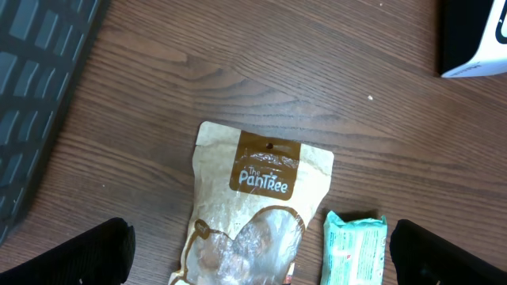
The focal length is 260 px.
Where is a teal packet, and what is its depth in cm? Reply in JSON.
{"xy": [354, 238], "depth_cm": 28.8}
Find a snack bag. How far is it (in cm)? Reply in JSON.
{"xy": [263, 175], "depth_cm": 26.9}
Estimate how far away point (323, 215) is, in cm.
31.3
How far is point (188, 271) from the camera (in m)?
0.273
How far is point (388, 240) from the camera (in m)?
0.326
